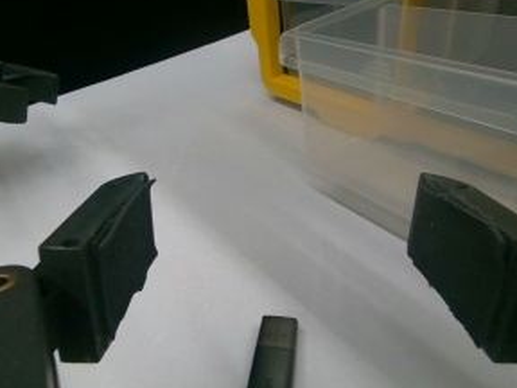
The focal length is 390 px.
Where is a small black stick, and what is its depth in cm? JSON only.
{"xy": [271, 358], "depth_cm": 15.3}
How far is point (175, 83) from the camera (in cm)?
43.4
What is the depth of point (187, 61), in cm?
49.0
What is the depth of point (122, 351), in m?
0.17
